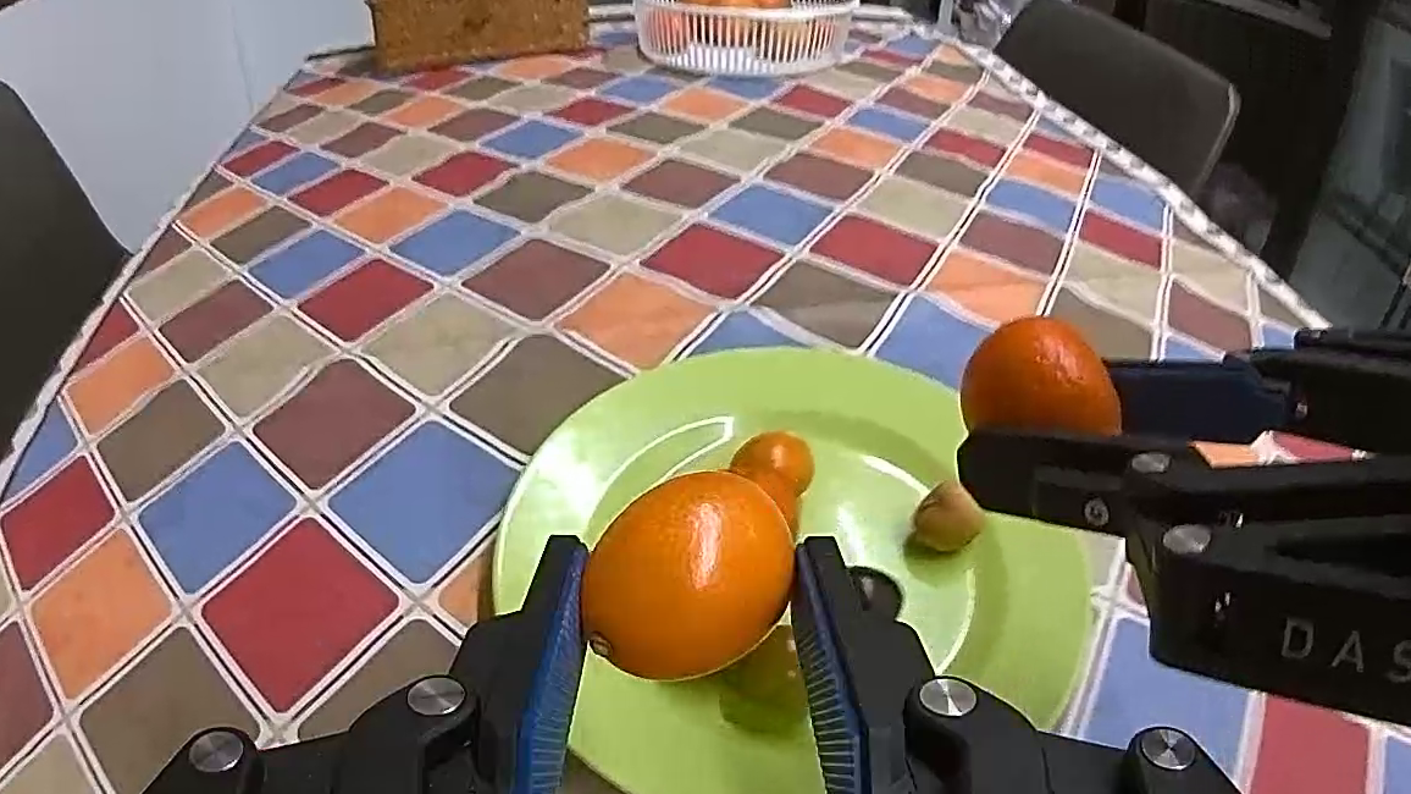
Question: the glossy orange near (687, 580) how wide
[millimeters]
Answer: approximately 35 mm

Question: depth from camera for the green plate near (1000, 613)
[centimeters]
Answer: approximately 24.6 cm

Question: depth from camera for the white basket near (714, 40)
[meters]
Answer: approximately 0.757 m

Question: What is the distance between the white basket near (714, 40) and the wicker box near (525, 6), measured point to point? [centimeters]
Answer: approximately 22.1 cm

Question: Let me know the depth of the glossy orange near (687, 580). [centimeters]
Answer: approximately 10.3 cm

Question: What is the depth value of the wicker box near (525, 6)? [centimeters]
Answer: approximately 76.9 cm

